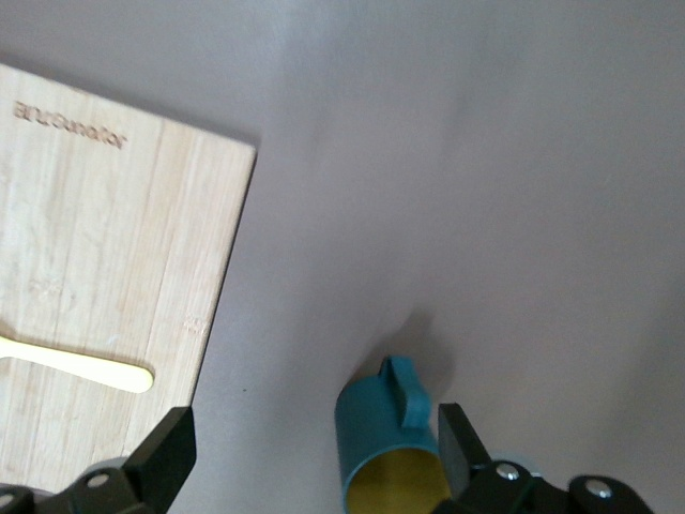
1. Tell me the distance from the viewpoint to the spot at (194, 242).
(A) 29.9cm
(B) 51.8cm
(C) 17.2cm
A
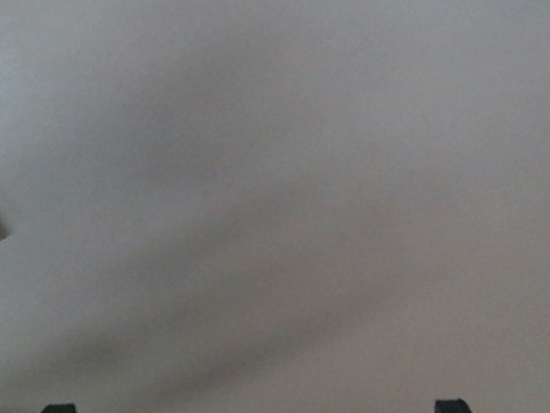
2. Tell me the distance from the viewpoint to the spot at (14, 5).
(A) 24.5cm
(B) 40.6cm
B
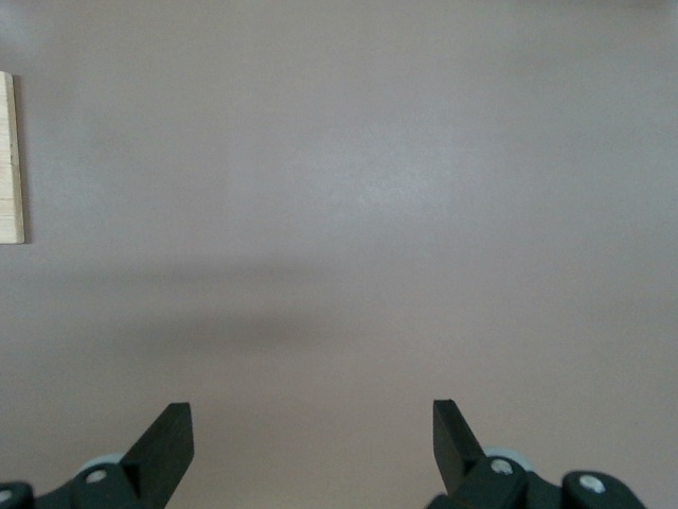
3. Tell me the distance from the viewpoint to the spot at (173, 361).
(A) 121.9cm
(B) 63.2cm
B
